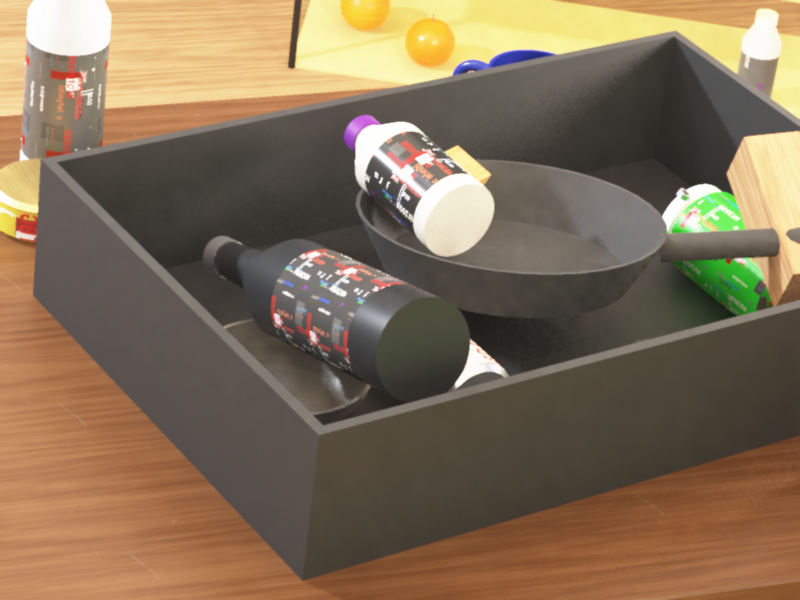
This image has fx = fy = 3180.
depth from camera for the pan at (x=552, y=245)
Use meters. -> 2.50
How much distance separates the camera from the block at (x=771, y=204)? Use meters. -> 2.42
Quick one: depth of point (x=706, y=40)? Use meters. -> 4.51
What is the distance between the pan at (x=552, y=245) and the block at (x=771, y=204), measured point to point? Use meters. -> 0.18
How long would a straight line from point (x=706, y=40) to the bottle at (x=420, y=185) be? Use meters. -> 2.18
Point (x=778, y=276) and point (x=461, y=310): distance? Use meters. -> 0.25
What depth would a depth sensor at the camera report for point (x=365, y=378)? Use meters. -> 2.21
